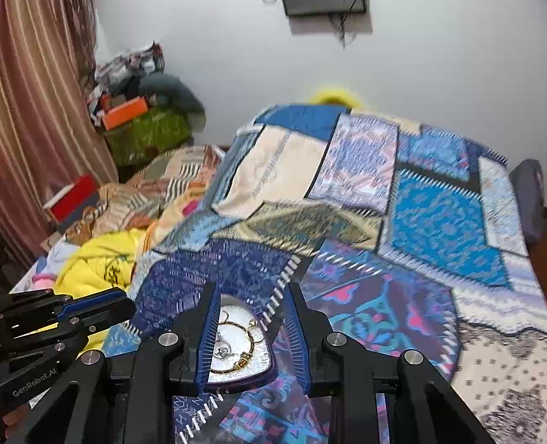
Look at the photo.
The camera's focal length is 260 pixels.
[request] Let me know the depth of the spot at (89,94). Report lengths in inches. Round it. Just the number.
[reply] 56
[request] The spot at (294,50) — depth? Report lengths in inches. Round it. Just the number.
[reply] 45
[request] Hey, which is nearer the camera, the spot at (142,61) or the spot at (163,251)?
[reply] spot at (163,251)
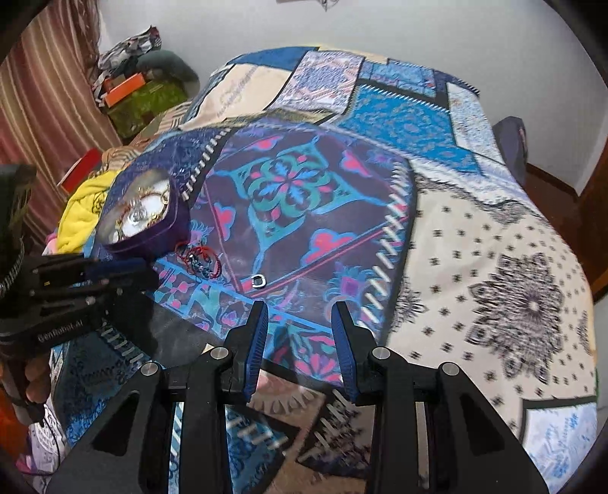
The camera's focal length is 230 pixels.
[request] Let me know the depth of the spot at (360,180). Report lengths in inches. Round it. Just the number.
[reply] 7
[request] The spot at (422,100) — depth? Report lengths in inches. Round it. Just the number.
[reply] 16
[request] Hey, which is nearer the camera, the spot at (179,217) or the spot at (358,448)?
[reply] spot at (358,448)
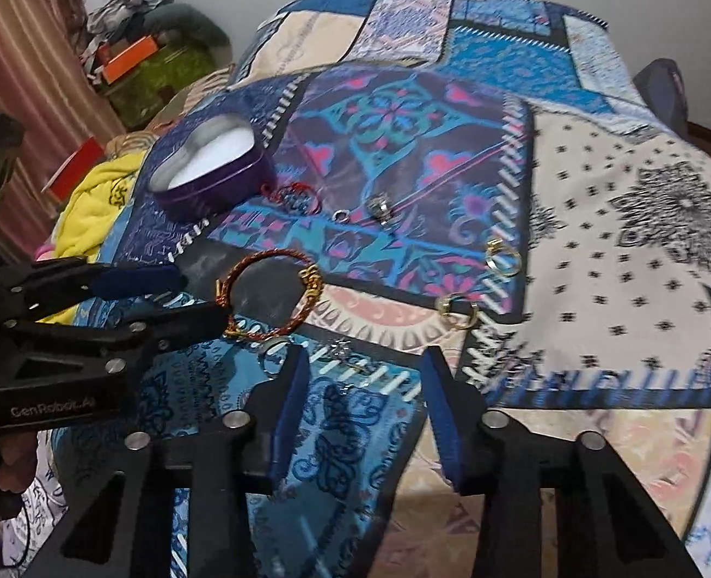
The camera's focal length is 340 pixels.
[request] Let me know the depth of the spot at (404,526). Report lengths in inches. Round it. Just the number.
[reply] 4
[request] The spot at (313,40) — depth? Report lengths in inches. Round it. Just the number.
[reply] 20
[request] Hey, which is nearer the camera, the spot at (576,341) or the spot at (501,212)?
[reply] spot at (576,341)
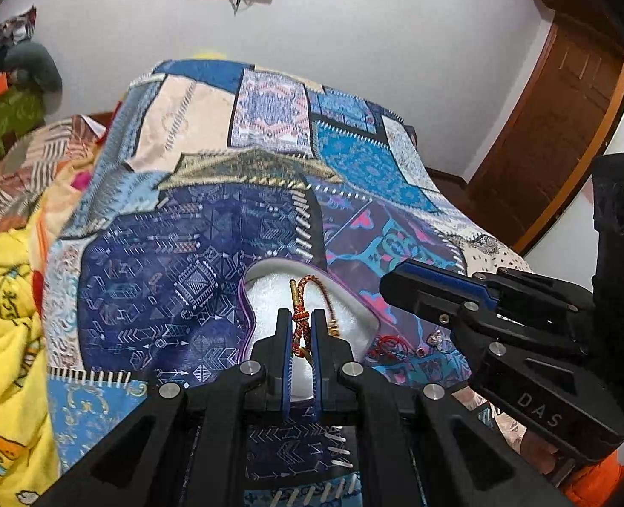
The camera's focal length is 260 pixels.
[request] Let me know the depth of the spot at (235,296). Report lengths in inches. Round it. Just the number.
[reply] 7
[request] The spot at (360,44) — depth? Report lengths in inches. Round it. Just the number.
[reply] 40
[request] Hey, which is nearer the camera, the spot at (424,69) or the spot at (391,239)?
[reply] spot at (391,239)
